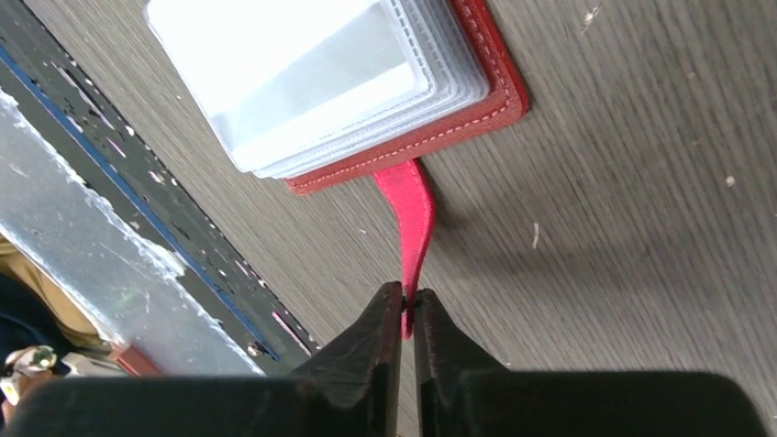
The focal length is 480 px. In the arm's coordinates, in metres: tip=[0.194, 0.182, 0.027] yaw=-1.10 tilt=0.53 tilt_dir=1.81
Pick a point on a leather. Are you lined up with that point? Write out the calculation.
Leather: pixel (501, 109)
Spot straight below the gripper: (439, 250)
Gap right in the image ≈ 0.017 m
Gap up in the image ≈ 0.061 m
Image right, in the arm's axes = (cos(yaw), sin(yaw)) = (cos(-1.10), sin(-1.10)) = (0.454, -0.891)
Image up, in the arm's axes = (-sin(yaw), cos(yaw)) = (0.891, 0.454)
Move = gap right × image right + gap up × image up = 0.017 × (0.454, -0.891) + 0.061 × (0.891, 0.454) = (0.062, 0.013) m
Target = tip + move = (0.194, 0.182) + (0.062, 0.013) = (0.256, 0.195) m
Distance to move = √(0.062² + 0.013²) = 0.063 m
Lined up (within 0.02 m)? 0.063 ≥ 0.02, so no
